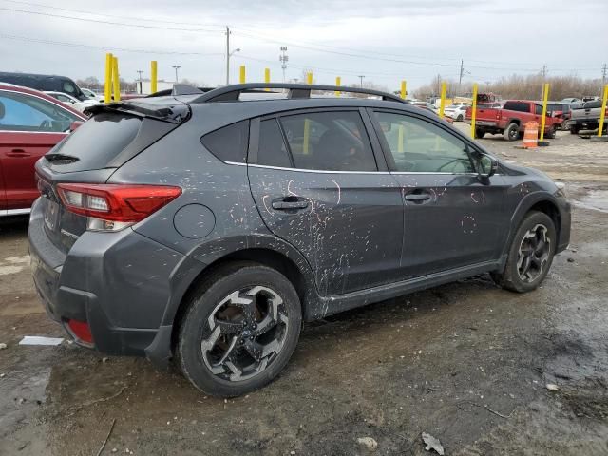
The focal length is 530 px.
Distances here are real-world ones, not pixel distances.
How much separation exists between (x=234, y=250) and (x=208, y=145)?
0.57m

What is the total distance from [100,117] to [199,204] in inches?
42.4

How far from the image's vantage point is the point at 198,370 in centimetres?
275

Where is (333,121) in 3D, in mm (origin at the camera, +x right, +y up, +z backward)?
(190, 678, -3346)

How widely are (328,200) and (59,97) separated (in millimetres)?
18890

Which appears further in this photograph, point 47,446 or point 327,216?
point 327,216

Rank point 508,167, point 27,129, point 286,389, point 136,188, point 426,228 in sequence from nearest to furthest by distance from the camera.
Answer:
point 136,188 < point 286,389 < point 426,228 < point 508,167 < point 27,129

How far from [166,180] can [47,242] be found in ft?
2.96

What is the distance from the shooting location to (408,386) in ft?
10.1

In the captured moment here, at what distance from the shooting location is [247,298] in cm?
285

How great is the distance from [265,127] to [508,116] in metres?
23.2

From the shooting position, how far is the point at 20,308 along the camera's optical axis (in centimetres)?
415

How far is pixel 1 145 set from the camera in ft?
18.6

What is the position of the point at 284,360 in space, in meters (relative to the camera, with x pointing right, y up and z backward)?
(-0.11, -0.78, -3.09)

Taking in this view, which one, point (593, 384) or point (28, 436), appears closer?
point (28, 436)

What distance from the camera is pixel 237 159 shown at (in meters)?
2.86

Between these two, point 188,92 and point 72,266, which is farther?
point 188,92

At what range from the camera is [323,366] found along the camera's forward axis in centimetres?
331

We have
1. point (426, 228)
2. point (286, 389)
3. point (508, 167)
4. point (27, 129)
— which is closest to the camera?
point (286, 389)

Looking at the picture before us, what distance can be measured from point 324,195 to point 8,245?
174 inches

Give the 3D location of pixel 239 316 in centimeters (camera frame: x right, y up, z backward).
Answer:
(-35, -48, -288)

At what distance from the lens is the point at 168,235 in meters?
2.54

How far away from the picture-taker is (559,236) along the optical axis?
476 cm
